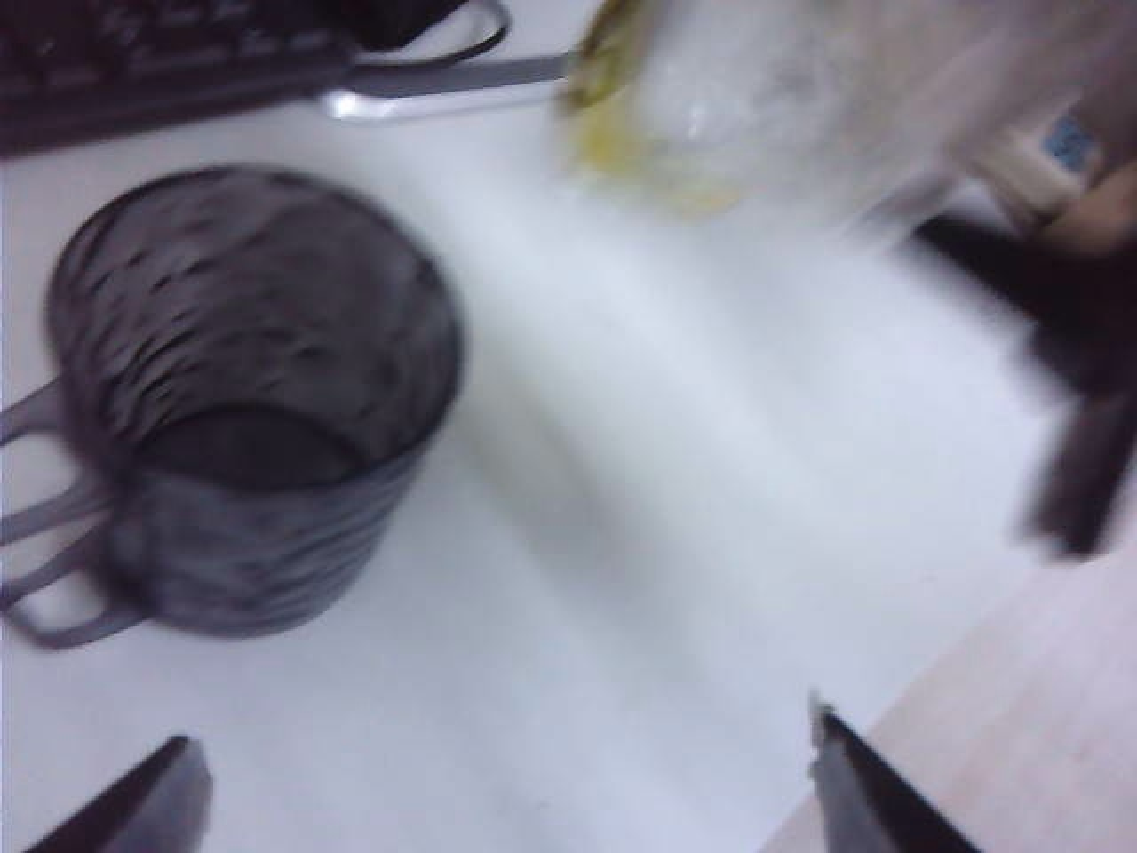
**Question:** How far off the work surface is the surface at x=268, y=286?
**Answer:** About 5.5 centimeters

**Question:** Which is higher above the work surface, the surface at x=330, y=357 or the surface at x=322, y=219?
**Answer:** The surface at x=322, y=219

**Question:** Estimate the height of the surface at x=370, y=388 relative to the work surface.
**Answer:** About 3.7 centimeters

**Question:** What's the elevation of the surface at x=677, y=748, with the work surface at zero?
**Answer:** About 0.0 centimeters

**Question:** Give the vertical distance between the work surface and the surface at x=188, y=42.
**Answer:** About 2.6 centimeters

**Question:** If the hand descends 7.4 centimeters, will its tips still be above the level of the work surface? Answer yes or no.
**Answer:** Yes

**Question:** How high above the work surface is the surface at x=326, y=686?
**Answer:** About 0.0 centimeters

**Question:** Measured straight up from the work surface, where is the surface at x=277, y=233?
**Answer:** About 7.5 centimeters

